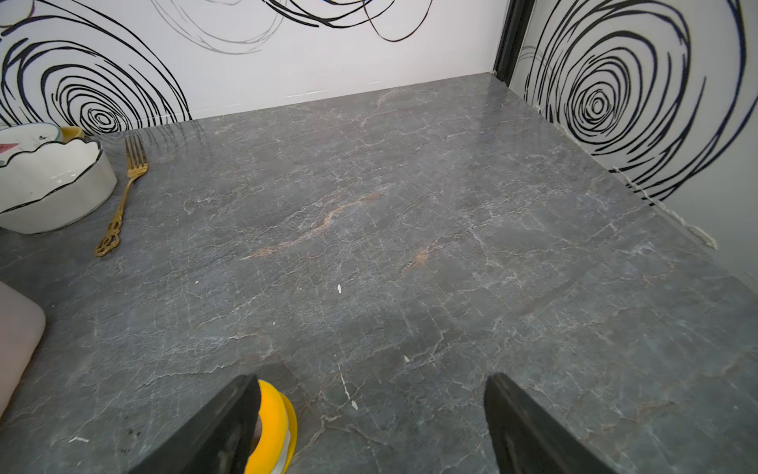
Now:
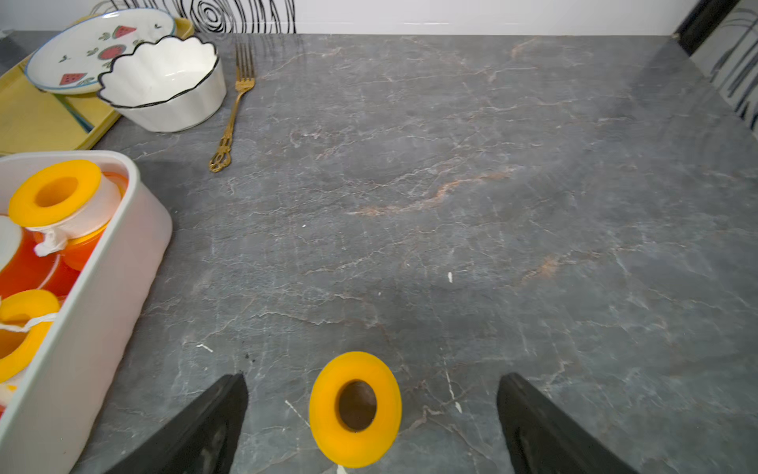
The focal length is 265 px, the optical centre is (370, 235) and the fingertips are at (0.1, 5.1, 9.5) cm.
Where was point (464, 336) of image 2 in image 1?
[355, 337]
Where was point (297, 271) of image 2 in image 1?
[189, 327]
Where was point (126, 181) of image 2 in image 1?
out of view
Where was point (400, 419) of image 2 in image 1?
[295, 440]
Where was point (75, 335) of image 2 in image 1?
out of view
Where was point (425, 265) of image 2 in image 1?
[316, 284]
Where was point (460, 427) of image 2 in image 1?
[357, 424]
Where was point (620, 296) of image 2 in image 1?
[479, 263]
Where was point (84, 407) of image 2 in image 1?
out of view
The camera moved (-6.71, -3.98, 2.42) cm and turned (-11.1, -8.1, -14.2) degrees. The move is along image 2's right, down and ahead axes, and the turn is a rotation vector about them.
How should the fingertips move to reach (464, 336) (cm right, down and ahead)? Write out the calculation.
In image 1: (355, 337)
Lens distortion: small
Without the rotation = (355, 337) rotated by (11.1, 8.1, 14.2) degrees = (375, 280)
Parallax in x = 375 - 464 = -89 px
Pixels from centre = 375 - 370 = 5 px
Depth = (focal length * move right - pixels from centre * move ahead) / parallax = (265 * (-6.71) - 5 * 2.42) / (-89) = (-1778.15 - 12.1) / (-89) = -1790.25 / (-89) = 20.1 cm
Right of the camera: about 7.1 cm
Down from the camera: about 7.1 cm
From the fingertips = (right, down, depth) - fingertips = (7.1, 7.1, 20.1) - (0.1, 5.1, 9.5) = (7.0, 2.0, 10.6) cm
Between the fingers? no
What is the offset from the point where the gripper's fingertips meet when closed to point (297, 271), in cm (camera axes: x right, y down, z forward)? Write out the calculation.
In image 1: (189, 327)
Lens distortion: small
Without the rotation = (189, 327) rotated by (11.1, 8.1, 14.2) degrees = (235, 231)
Parallax in x = 235 - 297 = -62 px
Pixels from centre = 235 - 370 = -135 px
Depth = (focal length * move right - pixels from centre * move ahead) / parallax = (265 * (-6.71) - (-135) * 2.42) / (-62) = (-1778.15 - (-326.7)) / (-62) = -1451.45 / (-62) = 23.4 cm
Right of the camera: about -6.5 cm
Down from the camera: about 3.0 cm
From the fingertips = (right, down, depth) - fingertips = (-6.5, 3.0, 23.4) - (0.1, 5.1, 9.5) = (-6.6, -2.1, 13.9) cm
Between the fingers? no
